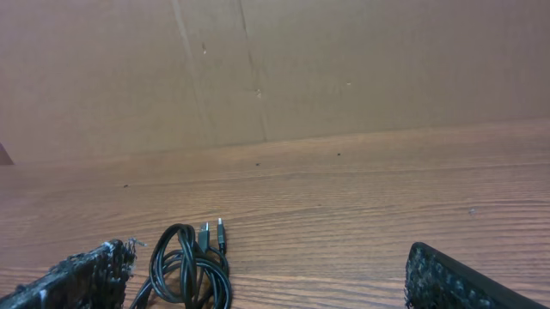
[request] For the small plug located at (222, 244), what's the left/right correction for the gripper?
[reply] left 6.6 centimetres
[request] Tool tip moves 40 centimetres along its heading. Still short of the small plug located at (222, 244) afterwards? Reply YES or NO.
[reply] NO
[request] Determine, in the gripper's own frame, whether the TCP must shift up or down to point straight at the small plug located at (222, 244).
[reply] down
